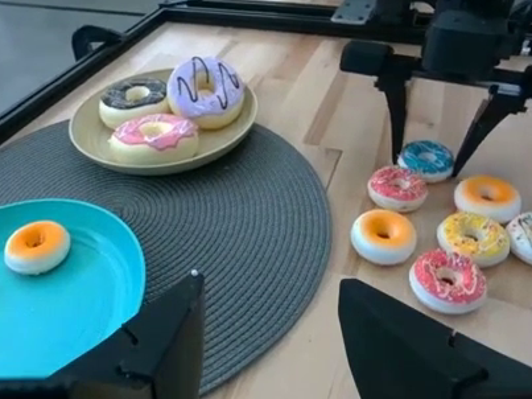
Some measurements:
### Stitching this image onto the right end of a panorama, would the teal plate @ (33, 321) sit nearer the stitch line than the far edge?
Yes.

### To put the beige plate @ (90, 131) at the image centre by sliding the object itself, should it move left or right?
Right.

